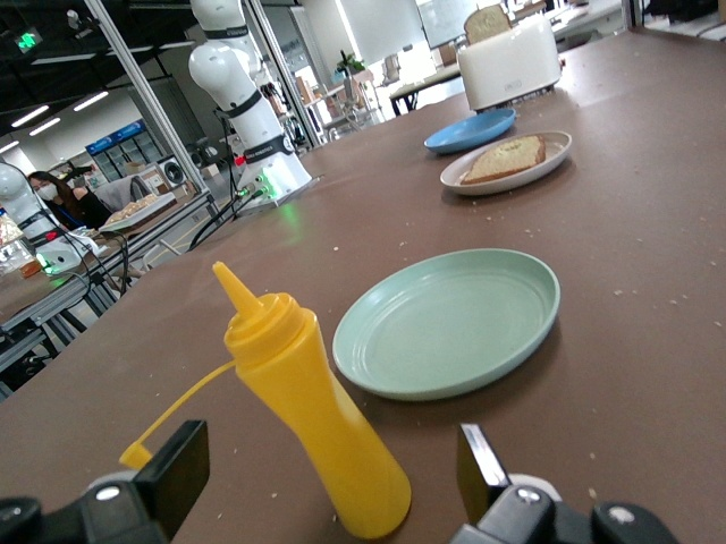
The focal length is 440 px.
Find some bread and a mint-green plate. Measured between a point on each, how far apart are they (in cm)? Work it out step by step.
Bread: at (515, 155), depth ≈ 66.7 cm
Mint-green plate: at (455, 320), depth ≈ 39.2 cm
Gap in the image plane ≈ 26.7 cm
Depth gap = 66.7 − 39.2 = 27.5 cm
Total distance = √(gap in the image plane² + depth gap²) = √(26.7² + 27.5²) = 38.3 cm
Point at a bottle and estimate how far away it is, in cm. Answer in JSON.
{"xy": [273, 339], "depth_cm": 18.4}
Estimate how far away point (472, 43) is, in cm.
111.3
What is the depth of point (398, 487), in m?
0.244
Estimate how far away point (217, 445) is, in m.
0.375
